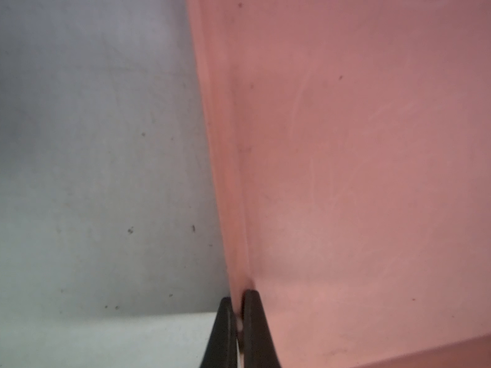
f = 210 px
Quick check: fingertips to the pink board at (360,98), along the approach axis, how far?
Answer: Roughly 1.5cm.
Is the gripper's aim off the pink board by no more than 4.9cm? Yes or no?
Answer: No.
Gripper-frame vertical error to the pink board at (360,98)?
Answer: 8.0cm up.
